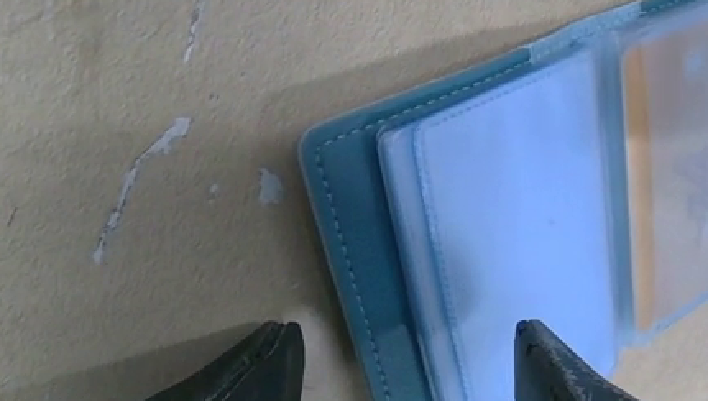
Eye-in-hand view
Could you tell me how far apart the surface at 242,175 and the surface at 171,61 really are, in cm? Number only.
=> 2.5
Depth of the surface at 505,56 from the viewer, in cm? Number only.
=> 15.2
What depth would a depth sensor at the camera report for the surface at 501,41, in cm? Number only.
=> 16.1
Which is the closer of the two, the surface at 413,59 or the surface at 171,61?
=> surface at 171,61
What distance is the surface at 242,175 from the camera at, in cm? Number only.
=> 14.1
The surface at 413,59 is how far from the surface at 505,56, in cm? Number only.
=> 2.0
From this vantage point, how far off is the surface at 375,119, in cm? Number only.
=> 13.9
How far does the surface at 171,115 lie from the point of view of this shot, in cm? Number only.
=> 13.2
